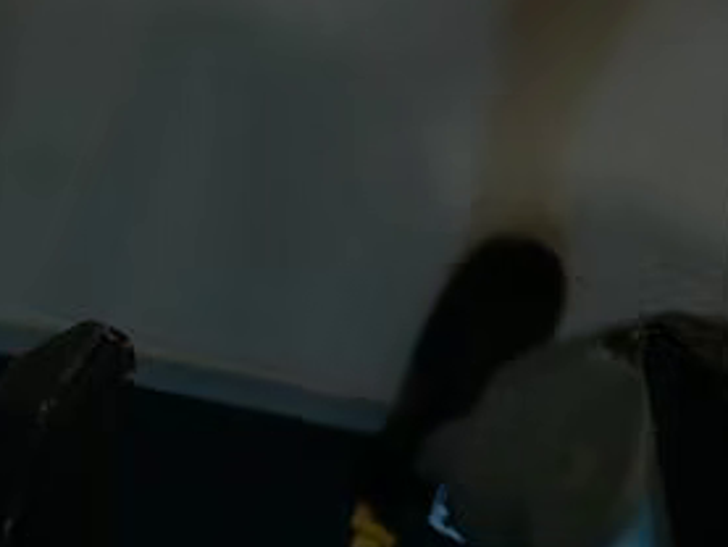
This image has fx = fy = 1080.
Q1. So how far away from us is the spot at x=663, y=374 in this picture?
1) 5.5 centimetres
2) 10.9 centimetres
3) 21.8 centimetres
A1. 2

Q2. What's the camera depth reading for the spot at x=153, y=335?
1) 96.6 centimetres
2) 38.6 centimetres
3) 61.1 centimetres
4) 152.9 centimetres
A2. 3

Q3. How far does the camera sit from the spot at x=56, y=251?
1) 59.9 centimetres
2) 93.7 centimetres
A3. 1

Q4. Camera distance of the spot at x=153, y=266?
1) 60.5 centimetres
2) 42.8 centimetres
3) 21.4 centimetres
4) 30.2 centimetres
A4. 1

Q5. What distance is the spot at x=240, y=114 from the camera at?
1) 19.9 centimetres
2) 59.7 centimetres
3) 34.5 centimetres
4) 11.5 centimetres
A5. 2

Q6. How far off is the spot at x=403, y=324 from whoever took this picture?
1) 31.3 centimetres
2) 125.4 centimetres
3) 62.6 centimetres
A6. 3

